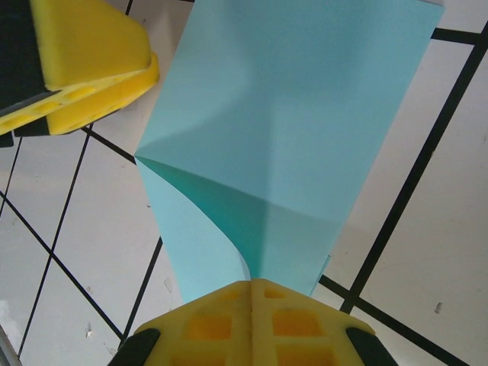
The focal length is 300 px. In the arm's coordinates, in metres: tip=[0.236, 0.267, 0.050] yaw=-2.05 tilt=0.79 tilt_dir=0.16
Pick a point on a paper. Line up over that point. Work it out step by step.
Paper: at (282, 94)
Where the gripper would land: (295, 280)
Error right in the image ≈ 0.001 m
Error up in the image ≈ 0.077 m
Image right, in the arm's axes = (cos(yaw), sin(yaw)) = (cos(-2.05), sin(-2.05)) = (-0.461, -0.887)
Image up, in the arm's axes = (-sin(yaw), cos(yaw)) = (0.887, -0.461)
Move = error right * image right + error up * image up = 0.001 * (-0.461, -0.887) + 0.077 * (0.887, -0.461) = (0.068, -0.036) m
Target = tip + move = (0.236, 0.267) + (0.068, -0.036) = (0.304, 0.231) m
Distance to move = sqrt(0.068^2 + (-0.036)^2) = 0.077 m
Lined up already (within 0.02 m)? 0.077 >= 0.02, so no
